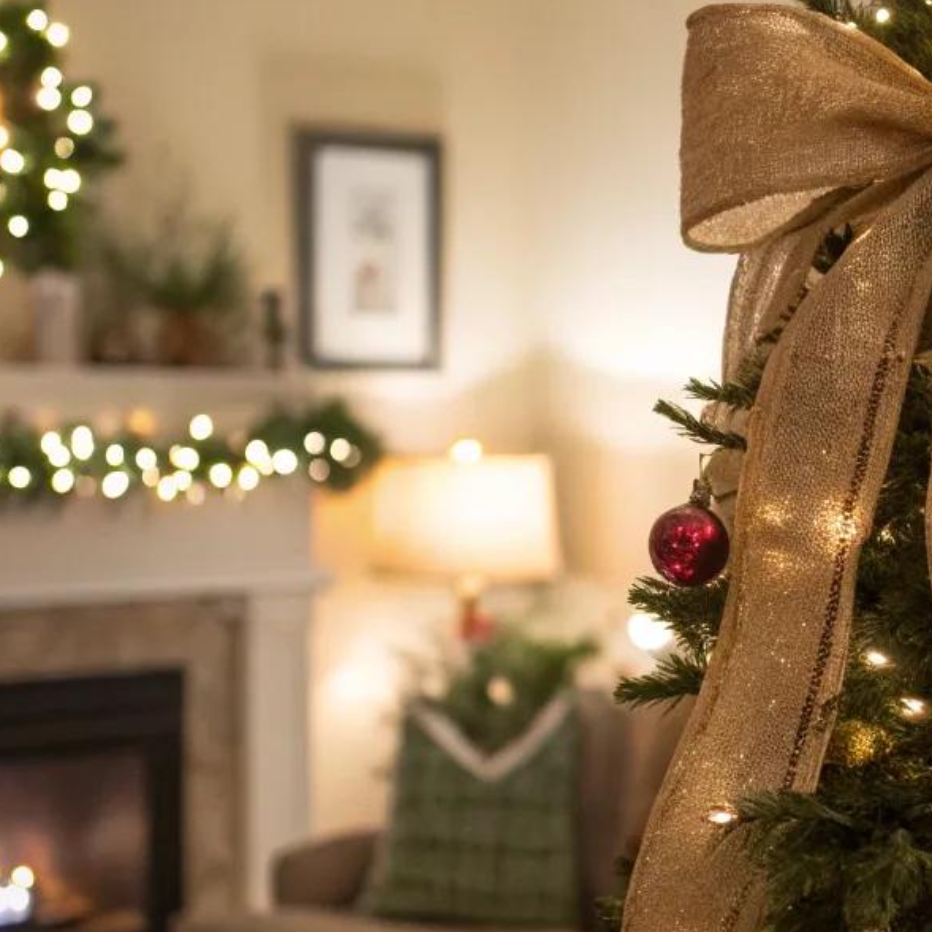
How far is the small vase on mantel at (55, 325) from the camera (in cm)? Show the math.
Edges: (58, 272), (57, 367)
Real span ≈ 21.3 cm
Span in the image = √((58 − 57)² + (367 − 272)²) = 95 px
Focal length ≈ 2070 px
Distance = focal length × real span / span in the image = 2070 × 21.3 / 95 = 464.1 cm
